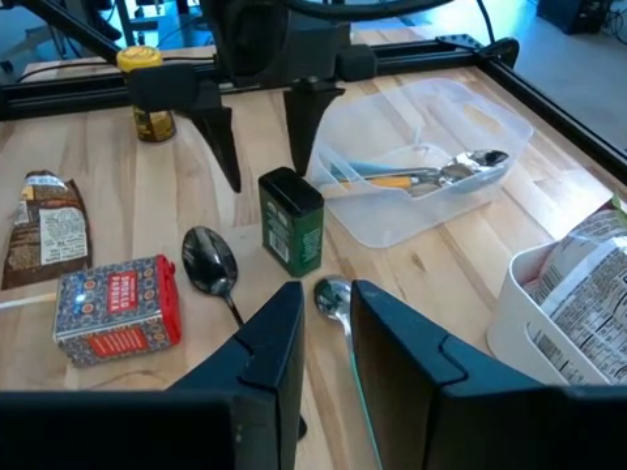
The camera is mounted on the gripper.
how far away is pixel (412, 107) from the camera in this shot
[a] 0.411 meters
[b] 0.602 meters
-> b
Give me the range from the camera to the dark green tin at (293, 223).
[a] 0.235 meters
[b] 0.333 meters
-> b
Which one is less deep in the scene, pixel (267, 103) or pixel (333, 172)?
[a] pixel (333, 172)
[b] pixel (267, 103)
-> a
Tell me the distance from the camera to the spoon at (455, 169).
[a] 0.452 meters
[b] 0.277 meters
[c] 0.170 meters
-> a
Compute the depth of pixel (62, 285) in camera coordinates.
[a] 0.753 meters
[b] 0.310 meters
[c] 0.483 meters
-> b
